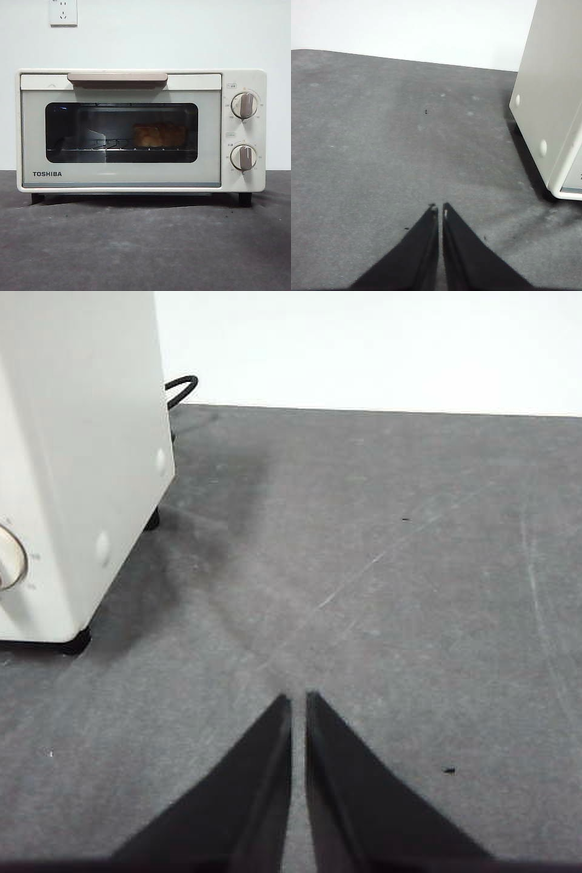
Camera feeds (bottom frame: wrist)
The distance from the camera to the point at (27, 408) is 0.213 metres.
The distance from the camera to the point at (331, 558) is 0.390 metres.
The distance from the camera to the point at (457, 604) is 0.346 metres.
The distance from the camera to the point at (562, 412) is 0.646 metres.
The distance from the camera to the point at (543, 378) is 0.627 metres.
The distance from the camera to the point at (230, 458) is 0.539 metres.
